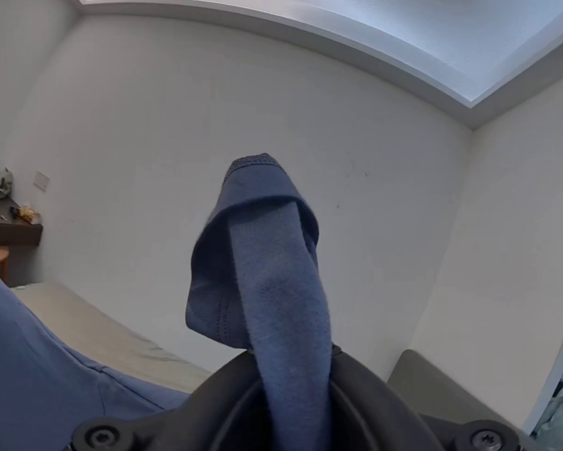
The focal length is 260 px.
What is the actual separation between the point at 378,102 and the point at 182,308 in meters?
1.531

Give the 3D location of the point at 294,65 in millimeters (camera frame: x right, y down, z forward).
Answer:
(63, -911, 1325)

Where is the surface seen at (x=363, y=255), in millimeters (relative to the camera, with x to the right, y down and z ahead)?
(406, 152, 1263)

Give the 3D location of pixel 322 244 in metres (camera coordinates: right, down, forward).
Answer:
(0.197, 0.092, 1.266)

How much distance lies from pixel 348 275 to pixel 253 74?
47.38 inches

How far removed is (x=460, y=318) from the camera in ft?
3.104

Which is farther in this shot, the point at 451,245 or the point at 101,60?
the point at 101,60

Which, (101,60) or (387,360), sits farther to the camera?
(101,60)

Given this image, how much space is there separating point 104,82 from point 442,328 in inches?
95.20

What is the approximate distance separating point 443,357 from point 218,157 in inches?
56.93

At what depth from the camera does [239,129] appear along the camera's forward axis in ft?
4.258

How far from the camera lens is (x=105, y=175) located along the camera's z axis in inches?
50.43

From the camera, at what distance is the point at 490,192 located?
1034mm

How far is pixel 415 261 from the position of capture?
1.261 m

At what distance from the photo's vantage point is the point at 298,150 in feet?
4.245

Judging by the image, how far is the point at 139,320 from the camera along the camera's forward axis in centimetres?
123.5

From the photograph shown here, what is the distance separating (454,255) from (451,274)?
10.8 cm

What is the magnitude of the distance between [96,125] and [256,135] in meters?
1.032

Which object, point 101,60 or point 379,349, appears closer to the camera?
point 379,349

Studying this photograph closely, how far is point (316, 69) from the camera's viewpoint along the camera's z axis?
1325mm

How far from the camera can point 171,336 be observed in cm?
123.1
